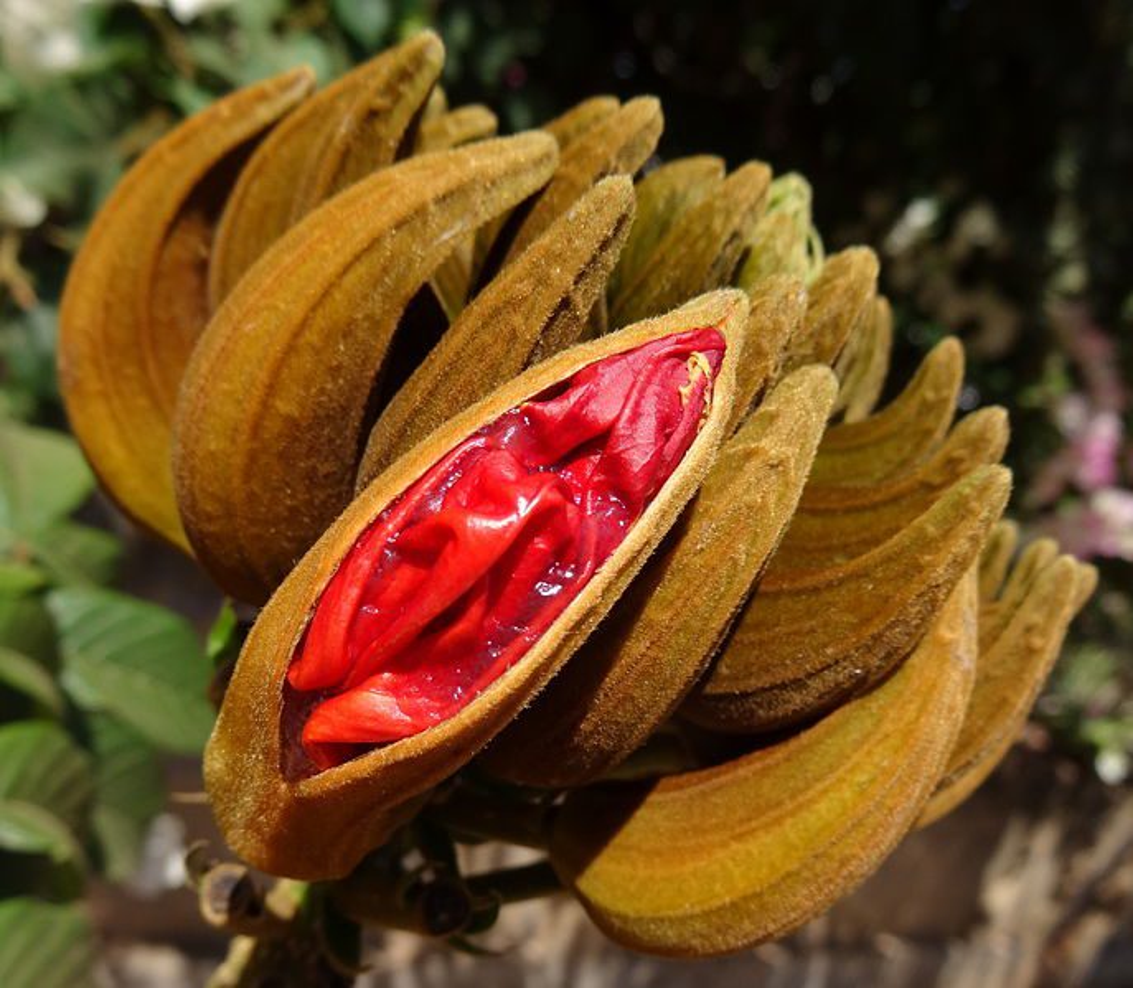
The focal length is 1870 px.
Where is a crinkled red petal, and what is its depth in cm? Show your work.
Location: (495, 546)
Endpoints: (304, 734), (716, 332)
Apparent span = √((716 − 304)² + (734 − 332)²) = 576 px
Real span ≈ 4.2 cm
Distance = focal length × real span ÷ apparent span = 1870 × 4.2 ÷ 576 = 13.6 cm
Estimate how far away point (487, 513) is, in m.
0.134
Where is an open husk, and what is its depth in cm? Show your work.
Location: (427, 757)
Endpoints: (235, 846), (744, 297)
Apparent span = √((744 − 235)² + (846 − 297)²) = 749 px
Real span ≈ 5.5 cm
Distance = focal length × real span ÷ apparent span = 1870 × 5.5 ÷ 749 = 13.7 cm
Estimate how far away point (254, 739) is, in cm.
14.0
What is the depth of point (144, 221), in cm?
17.5
